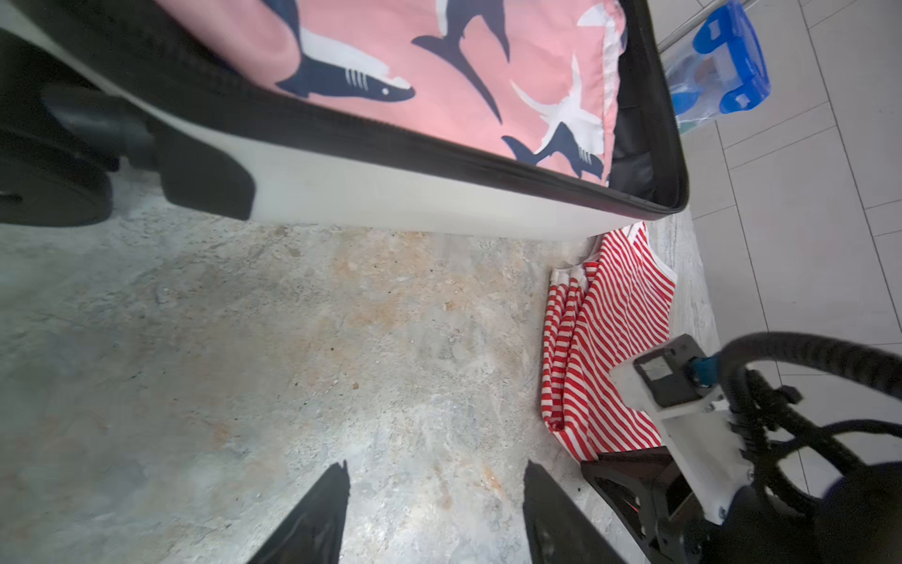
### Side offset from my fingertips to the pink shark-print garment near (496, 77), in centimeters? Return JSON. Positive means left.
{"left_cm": -3.9}

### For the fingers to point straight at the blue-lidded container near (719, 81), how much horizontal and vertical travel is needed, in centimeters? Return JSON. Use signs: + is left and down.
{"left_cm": -25.4, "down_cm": -12.4}

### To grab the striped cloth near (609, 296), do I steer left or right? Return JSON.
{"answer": "right"}

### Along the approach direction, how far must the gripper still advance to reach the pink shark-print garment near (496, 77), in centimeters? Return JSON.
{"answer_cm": 16.4}

